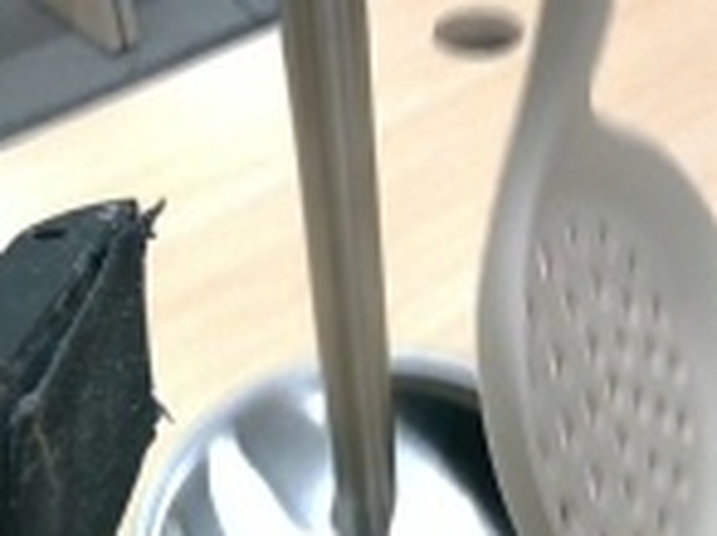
[INFO] camera depth of the thin steel pole near (334,99) (m): 0.218
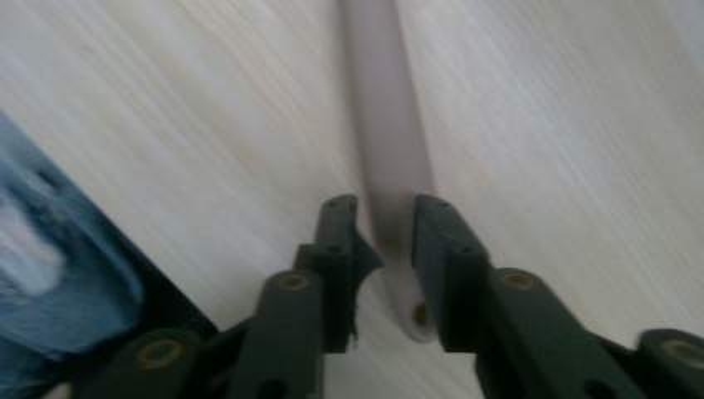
[INFO] camera depth of the point at (371,163) (m): 0.125
